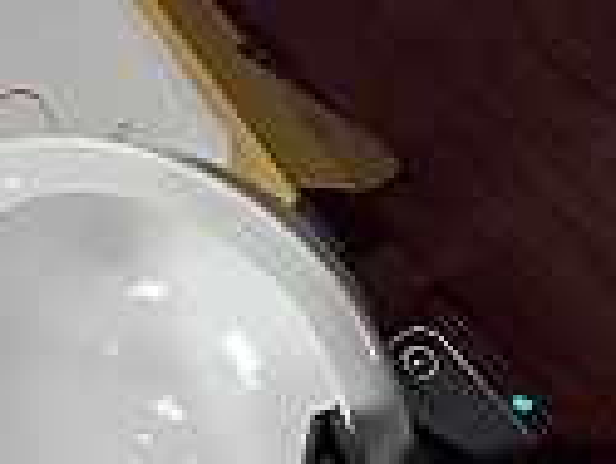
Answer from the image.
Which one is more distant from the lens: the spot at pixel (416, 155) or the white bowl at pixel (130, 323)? the spot at pixel (416, 155)
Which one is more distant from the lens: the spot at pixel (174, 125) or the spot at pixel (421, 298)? the spot at pixel (421, 298)
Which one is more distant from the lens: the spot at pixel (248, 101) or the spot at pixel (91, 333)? the spot at pixel (248, 101)
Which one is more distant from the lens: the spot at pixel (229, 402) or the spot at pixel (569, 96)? the spot at pixel (569, 96)
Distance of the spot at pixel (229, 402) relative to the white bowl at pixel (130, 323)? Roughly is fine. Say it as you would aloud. five centimetres
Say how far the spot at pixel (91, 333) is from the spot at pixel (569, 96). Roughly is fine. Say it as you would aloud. ninety-six centimetres
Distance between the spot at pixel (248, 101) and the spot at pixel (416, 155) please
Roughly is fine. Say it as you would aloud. seventy-four centimetres
